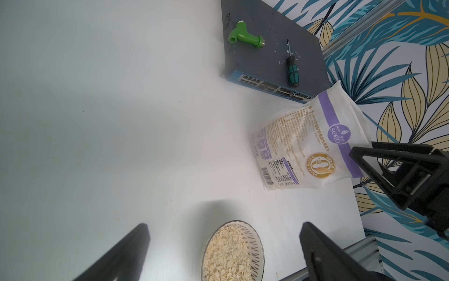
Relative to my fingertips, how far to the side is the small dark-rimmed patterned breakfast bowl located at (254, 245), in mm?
Right 53 mm.
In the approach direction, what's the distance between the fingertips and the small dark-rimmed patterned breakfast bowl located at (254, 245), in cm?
Roughly 11 cm.
